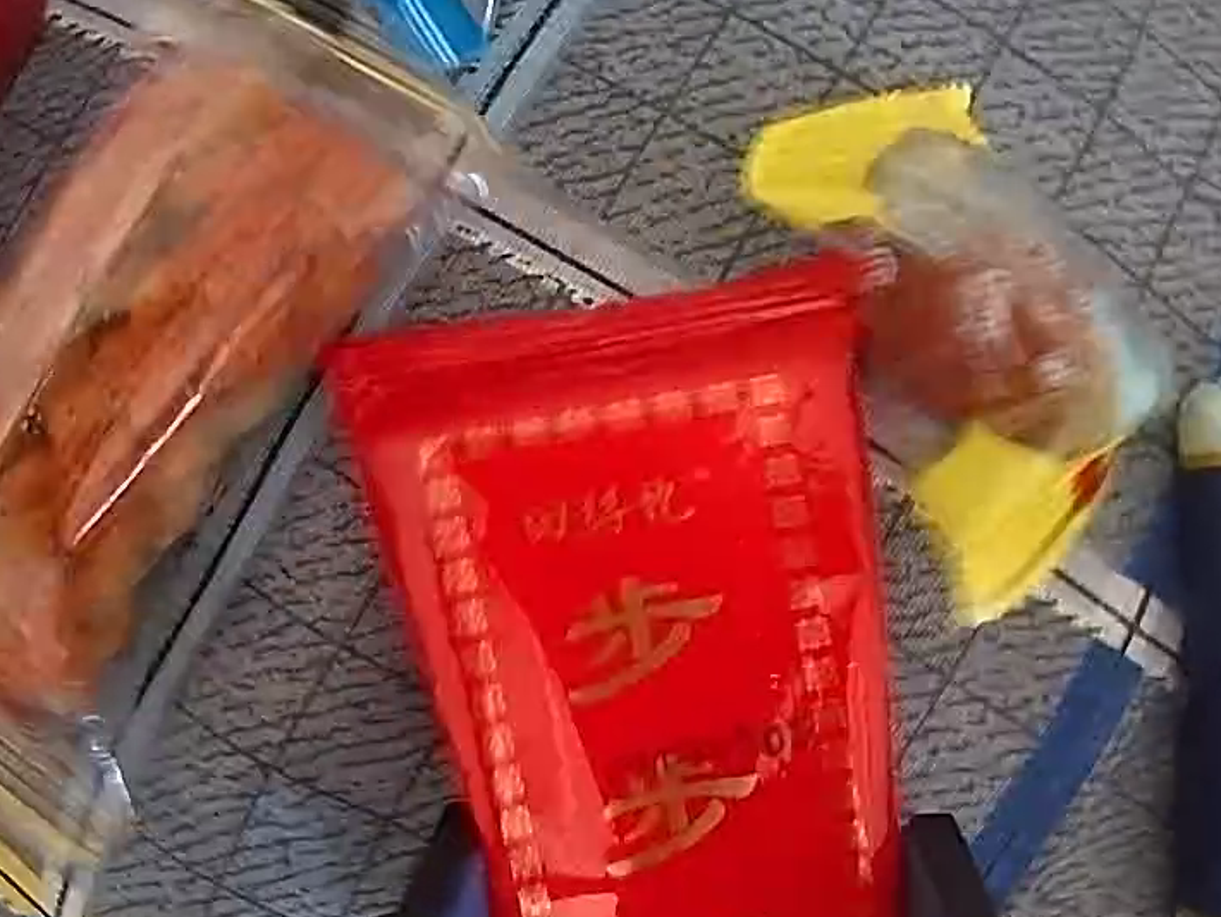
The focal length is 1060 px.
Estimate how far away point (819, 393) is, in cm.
11.0
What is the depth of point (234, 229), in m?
0.10
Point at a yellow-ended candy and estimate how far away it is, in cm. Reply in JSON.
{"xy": [986, 332], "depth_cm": 12.1}
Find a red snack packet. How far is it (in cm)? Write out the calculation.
Pixel: (657, 694)
Endpoints: (454, 772), (891, 696)
Apparent size = sqrt((891 - 454)**2 + (772 - 696)**2) = 444 px
True size ~ 4.8 cm
Distance = focal length * true size / apparent size = 1060 * 4.8 / 444 = 11.5 cm
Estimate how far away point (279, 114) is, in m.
0.11
